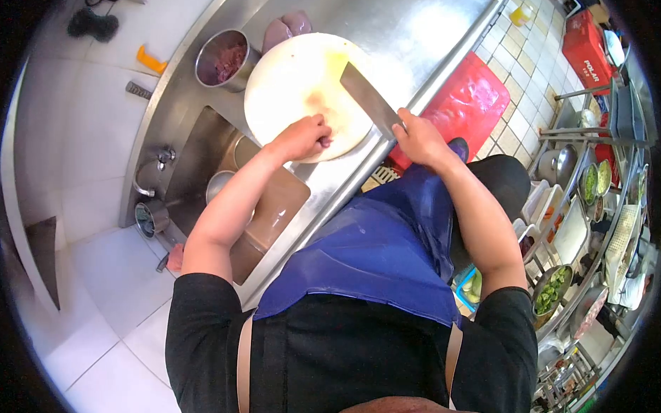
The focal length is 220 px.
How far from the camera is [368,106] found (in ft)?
1.45

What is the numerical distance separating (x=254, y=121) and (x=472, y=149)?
2.750ft

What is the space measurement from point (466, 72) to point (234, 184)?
982 mm

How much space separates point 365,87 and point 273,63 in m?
0.27

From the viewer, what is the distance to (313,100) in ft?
1.66

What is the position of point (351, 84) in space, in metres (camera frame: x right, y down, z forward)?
(0.046, -0.272, 0.434)

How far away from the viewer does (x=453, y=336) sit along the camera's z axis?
0.485 feet

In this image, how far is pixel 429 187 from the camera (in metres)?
0.47

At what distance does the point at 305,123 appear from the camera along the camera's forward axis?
457mm

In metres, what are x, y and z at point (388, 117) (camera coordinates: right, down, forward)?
(0.121, -0.186, 0.419)

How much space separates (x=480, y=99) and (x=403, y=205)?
2.276 feet

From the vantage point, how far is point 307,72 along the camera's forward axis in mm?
481

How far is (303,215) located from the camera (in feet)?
2.23

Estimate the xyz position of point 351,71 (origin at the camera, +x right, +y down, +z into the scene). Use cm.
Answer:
(4.6, -29.1, 40.6)

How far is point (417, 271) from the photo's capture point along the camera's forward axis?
298 millimetres

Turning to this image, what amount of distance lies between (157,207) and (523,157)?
2302 mm

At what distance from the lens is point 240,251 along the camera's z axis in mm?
939

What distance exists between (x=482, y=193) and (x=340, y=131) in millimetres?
357
